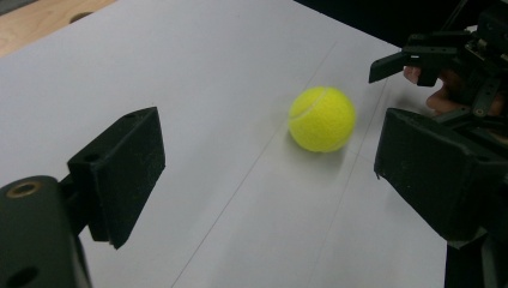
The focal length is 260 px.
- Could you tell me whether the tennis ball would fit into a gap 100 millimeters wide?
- Yes.
